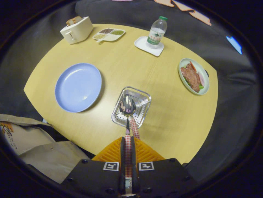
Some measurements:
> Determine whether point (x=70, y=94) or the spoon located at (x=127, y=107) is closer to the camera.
Closer: the spoon located at (x=127, y=107)
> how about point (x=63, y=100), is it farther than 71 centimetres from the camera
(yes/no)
no
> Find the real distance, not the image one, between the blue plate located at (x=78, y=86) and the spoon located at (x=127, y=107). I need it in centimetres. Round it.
Best guess: 24 centimetres.
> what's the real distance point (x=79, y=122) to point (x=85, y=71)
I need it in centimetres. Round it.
Straight line: 23 centimetres.
